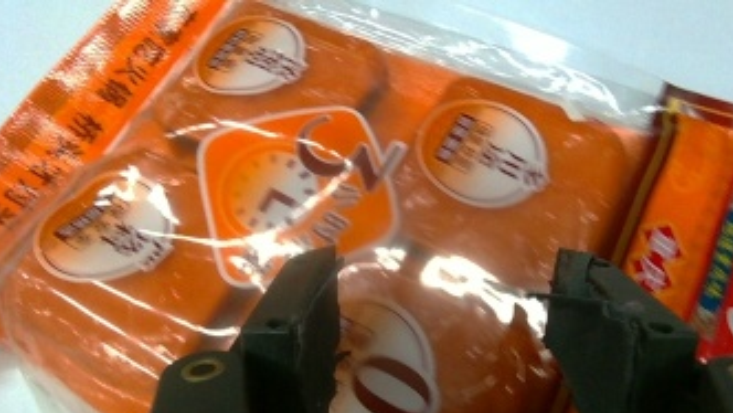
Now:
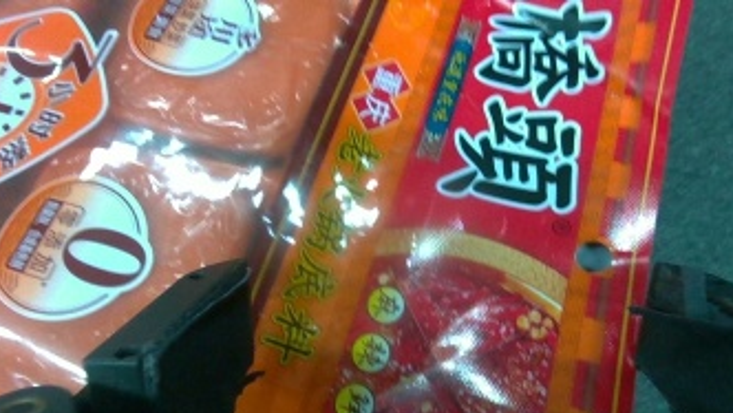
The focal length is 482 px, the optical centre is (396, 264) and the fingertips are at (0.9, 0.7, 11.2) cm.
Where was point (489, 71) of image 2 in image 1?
out of view
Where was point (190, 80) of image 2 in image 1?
[477, 210]
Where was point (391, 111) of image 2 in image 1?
[665, 278]
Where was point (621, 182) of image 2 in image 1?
out of view
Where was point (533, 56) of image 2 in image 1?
out of view
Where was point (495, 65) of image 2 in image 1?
out of view
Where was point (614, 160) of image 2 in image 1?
out of view
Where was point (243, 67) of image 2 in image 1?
[528, 206]
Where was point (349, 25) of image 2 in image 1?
[630, 180]
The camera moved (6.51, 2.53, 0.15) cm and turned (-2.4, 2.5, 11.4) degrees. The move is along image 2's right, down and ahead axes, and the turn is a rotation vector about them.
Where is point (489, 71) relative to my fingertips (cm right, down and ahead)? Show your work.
Match in image 1: out of view, so can't triangulate
Estimated depth: about 13.0 cm
Right of the camera = (x - centre x) * depth / focal length = (489 - 396) * 13.0 / 482 = 2.5 cm
Down from the camera = (y - centre y) * depth / focal length = (71 - 264) * 13.0 / 482 = -5.2 cm
From the fingertips = (right, down, depth) - fingertips = (2.5, -5.2, 13.0) - (0.9, 0.7, 11.2) = (1.6, -5.9, 1.8) cm
If I closed now, would that point be between the fingertips? no
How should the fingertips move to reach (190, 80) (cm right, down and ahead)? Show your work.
Match in image 1: (477, 210)
Lens distortion: small
With the camera's turn undone = (477, 210) rotated by (2.4, -2.5, -11.4) degrees = (442, 177)
Shift in x = 442 - 190 = 252 px
Pixels from centre = 442 - 396 = 46 px
Depth = (focal length * move right - pixels from centre * move ahead) / shift = (482 * 6.51 - 46 * 0.15) / 252 = (3137.82 - 6.9) / 252 = 3130.92 / 252 = 12.4 cm
Right of the camera = (x - centre x) * depth / focal length = (190 - 396) * 12.4 / 482 = -5.3 cm
Down from the camera = (y - centre y) * depth / focal length = (80 - 264) * 12.4 / 482 = -4.7 cm
From the fingertips = (right, down, depth) - fingertips = (-5.3, -4.7, 12.4) - (0.9, 0.7, 11.2) = (-6.2, -5.4, 1.2) cm
If I closed now, would that point be between the fingertips? no
